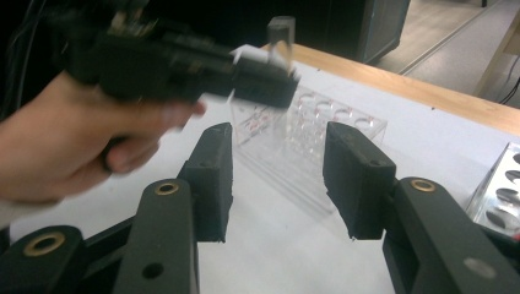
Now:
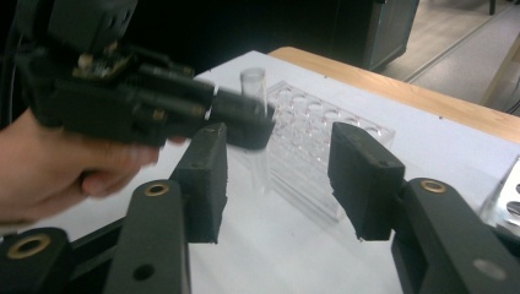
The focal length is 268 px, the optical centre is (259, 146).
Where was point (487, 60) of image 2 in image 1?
[479, 52]
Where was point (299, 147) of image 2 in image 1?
[292, 139]
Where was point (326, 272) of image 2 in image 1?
[320, 263]
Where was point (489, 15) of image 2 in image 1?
[482, 7]
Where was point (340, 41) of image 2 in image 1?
[333, 34]
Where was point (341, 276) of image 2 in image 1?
[335, 266]
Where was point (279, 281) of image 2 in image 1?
[273, 272]
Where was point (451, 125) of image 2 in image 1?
[444, 116]
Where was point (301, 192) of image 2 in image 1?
[294, 185]
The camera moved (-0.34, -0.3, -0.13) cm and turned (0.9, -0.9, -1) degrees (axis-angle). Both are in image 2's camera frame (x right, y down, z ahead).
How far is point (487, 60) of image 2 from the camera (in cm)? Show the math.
Same point in image 1: (479, 52)
Lens distortion: small
With the camera's turn undone = (479, 52) rotated by (-0.9, 0.9, 1) degrees = (487, 59)
Parallax in y = 59 - 60 = -1 px, too small to triangulate
Depth ≈ 193.9 cm
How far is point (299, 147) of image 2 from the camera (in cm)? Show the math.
Same point in image 1: (292, 139)
Lens distortion: small
With the camera's turn undone = (292, 139) rotated by (-0.9, 0.9, 1) degrees = (296, 144)
Parallax in x = 296 - 299 = -3 px, too small to triangulate
Depth ≈ 26.3 cm
